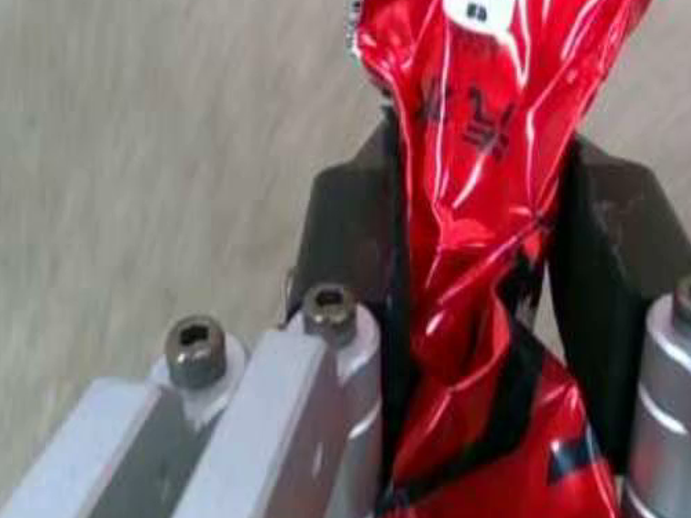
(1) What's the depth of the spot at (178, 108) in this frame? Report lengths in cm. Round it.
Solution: 21
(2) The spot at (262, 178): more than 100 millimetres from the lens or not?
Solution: yes
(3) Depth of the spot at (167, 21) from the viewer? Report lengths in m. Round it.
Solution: 0.22
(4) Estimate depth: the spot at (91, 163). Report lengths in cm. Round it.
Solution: 22
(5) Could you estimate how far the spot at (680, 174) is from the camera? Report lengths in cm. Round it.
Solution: 18
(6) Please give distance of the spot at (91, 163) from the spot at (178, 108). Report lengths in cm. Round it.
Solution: 3
